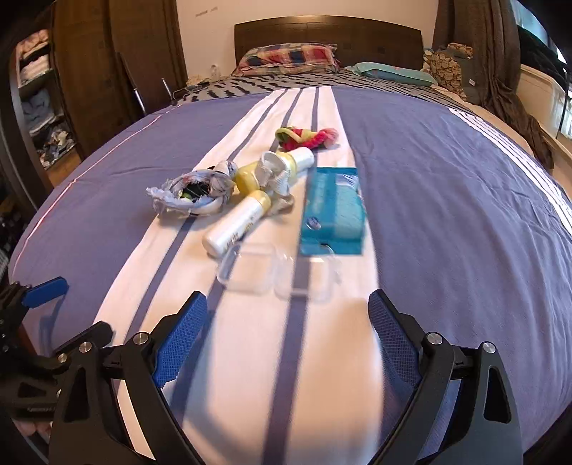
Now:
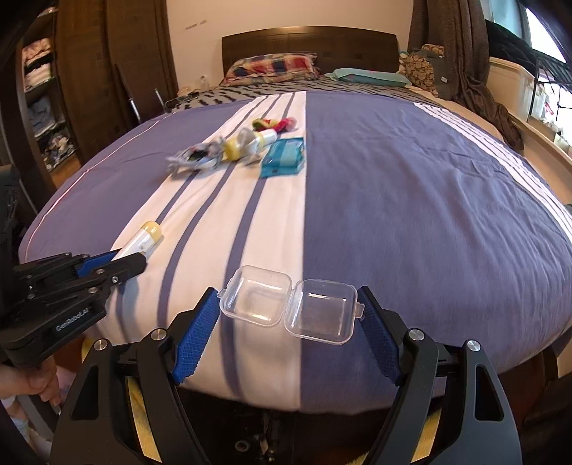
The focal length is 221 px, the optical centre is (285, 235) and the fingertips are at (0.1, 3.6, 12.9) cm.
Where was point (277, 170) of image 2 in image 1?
[328, 244]
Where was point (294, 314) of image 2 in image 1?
out of view
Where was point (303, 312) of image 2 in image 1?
out of view
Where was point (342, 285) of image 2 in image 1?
out of view
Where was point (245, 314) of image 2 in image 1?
out of view
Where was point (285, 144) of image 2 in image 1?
[336, 187]
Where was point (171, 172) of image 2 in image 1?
[158, 211]
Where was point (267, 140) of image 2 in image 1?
[300, 165]
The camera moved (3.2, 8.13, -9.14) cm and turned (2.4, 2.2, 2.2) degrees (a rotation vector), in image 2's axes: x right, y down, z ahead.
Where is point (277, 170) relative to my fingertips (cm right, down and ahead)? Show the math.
Match in image 1: (328, 244)
Lens distortion: small
Corrected for the turn = (328, 244) rotated by (-2.4, -2.2, -2.2) degrees = (320, 252)
Parallax in y = 252 − 170 = 82 px
Pixels from centre = 252 − 235 = 17 px
Depth = (focal length × move down − pixels from centre × move ahead) ÷ parallax = (221 × 8.13 − 17 × (-9.14)) ÷ 82 = (1796.73 − (-155.38)) ÷ 82 = 1952.11 ÷ 82 = 23.8 cm
Right of the camera ≈ -0.9 cm
Down from the camera ≈ -7.3 cm
Offset = (right, down, depth) − fingertips = (-0.9, -7.3, 23.8) − (0.1, 3.6, 12.9) = (-1.0, -10.9, 10.9) cm
Would the fingertips close on that exact spot? no
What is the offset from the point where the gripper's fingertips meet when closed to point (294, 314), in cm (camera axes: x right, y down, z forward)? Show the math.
Match in image 1: out of view, so can't triangulate
Estimated depth ≈ 11.2 cm
Right of the camera ≈ 0.4 cm
Down from the camera ≈ 4.2 cm
Offset = (right, down, depth) − fingertips = (0.4, 4.2, 11.2) − (0.1, 3.6, 12.9) = (0.3, 0.6, -1.7) cm
Would the fingertips close on that exact spot? yes
